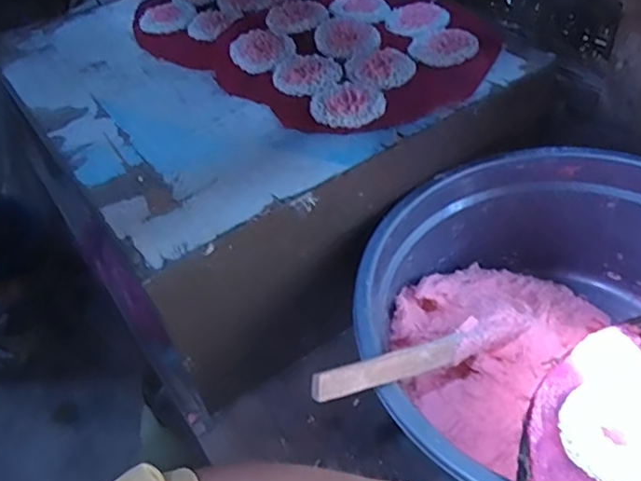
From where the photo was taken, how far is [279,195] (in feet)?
1.84

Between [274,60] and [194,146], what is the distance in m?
0.17

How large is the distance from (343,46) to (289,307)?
33.1 centimetres

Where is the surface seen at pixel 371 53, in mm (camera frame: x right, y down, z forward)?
(62, -226, 719)

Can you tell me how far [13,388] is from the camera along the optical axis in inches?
64.80

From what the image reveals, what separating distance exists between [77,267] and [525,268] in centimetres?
133.8

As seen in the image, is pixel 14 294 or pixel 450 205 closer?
pixel 450 205

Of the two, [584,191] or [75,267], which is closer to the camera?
[584,191]

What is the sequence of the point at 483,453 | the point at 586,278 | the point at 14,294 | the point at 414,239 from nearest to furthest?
the point at 483,453
the point at 414,239
the point at 586,278
the point at 14,294

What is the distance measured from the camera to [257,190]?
22.32 inches

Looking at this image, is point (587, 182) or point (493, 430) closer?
point (493, 430)

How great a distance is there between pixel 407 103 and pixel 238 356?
13.28 inches

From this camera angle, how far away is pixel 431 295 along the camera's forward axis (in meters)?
0.64

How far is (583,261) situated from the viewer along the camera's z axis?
28.25 inches

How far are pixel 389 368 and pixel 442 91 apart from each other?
0.33 m

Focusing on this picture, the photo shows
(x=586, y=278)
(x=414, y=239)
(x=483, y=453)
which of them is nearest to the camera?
(x=483, y=453)

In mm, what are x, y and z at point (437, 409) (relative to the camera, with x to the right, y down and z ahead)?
(112, 161, 552)

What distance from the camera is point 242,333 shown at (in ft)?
2.10

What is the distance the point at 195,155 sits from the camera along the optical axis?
2.080ft

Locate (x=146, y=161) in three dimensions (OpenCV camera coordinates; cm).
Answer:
(-18.3, -8.3, 63.1)

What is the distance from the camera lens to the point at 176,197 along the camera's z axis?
1.898 feet

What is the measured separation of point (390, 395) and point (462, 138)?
32.4 centimetres

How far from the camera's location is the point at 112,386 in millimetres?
1594
